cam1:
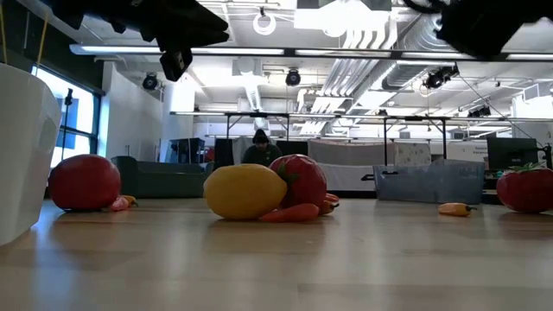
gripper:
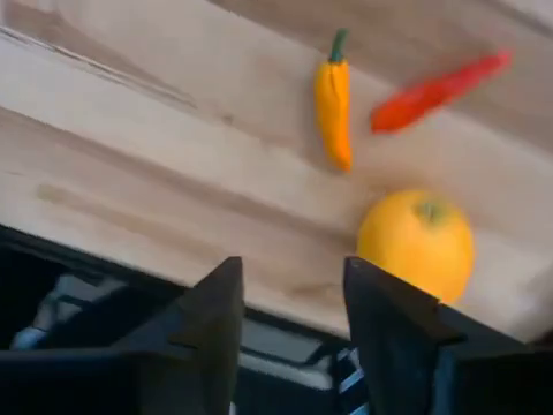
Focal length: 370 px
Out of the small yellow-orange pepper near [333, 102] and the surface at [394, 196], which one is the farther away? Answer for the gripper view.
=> The surface at [394, 196]
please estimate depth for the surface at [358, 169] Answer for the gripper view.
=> 19.4 centimeters
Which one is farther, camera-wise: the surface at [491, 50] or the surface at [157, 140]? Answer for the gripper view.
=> The surface at [157, 140]
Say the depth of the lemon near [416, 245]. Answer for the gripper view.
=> 17.1 centimeters
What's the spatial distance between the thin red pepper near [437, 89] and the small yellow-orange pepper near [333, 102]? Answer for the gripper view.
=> 4.3 centimeters
